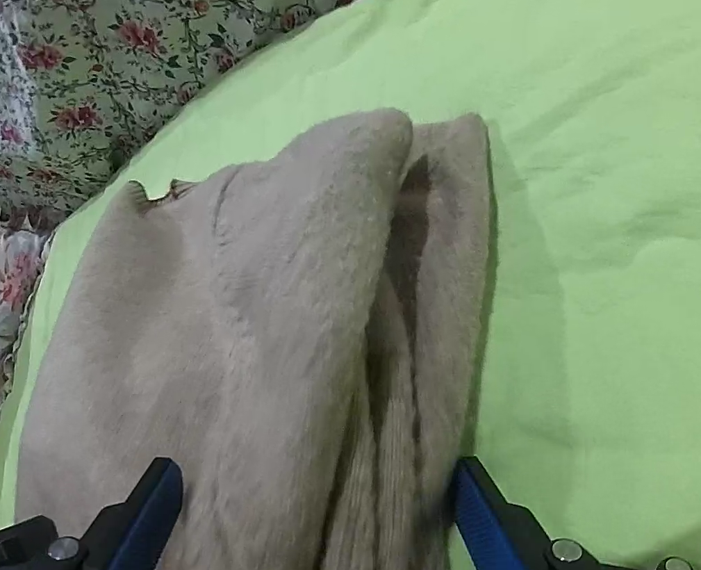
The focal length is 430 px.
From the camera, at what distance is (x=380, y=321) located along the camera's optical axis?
0.376ft

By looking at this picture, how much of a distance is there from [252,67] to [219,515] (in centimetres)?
35.5

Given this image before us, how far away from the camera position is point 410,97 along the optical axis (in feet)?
0.66

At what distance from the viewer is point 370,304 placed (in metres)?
0.11

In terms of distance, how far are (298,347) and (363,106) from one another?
0.551 feet

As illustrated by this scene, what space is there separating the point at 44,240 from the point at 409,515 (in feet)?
2.40

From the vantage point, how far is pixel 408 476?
3.75 inches

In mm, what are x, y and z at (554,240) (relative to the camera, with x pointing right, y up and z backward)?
(64, 16, -124)

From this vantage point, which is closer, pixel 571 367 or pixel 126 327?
pixel 571 367

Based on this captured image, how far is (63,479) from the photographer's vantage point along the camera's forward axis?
12.4 centimetres

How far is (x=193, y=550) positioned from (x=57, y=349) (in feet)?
0.44

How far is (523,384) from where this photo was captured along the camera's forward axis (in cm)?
11.1

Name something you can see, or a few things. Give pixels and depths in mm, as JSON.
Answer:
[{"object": "floral quilt", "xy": [152, 32], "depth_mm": 323}]

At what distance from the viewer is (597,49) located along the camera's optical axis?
139 millimetres

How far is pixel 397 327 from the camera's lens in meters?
0.12

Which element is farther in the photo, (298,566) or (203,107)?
(203,107)

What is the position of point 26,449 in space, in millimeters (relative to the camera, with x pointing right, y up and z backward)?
(-145, -68, -142)

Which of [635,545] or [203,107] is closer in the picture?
[635,545]
